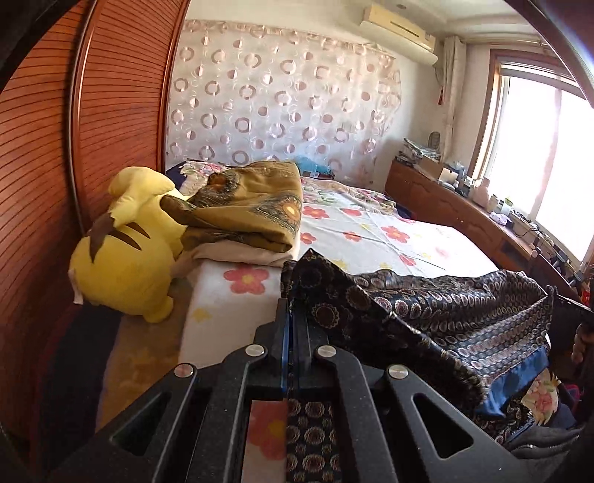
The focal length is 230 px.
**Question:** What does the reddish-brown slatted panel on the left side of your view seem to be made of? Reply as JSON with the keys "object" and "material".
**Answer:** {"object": "reddish-brown slatted panel", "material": "wood"}

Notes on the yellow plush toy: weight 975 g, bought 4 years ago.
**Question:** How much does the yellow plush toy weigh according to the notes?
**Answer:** The notes say the yellow plush toy weighs 975 g.

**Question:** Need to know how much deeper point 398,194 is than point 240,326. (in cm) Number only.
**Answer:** 188.3

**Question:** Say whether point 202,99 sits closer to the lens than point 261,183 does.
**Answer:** no

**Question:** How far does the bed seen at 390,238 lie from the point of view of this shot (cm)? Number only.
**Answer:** 41.8

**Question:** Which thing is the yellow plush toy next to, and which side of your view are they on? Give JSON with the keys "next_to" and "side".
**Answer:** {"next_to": "folded mustard-brown blanket", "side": "left"}

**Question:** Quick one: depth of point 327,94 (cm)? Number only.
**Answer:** 173.1

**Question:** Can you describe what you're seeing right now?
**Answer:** You are looking at a bright bedroom where your gripper is holding a dark patterned cloth over a bed with a floral sheet, with a yellow plush toy and folded bedding on the left and a cluttered wooden ledge by the window on the right.

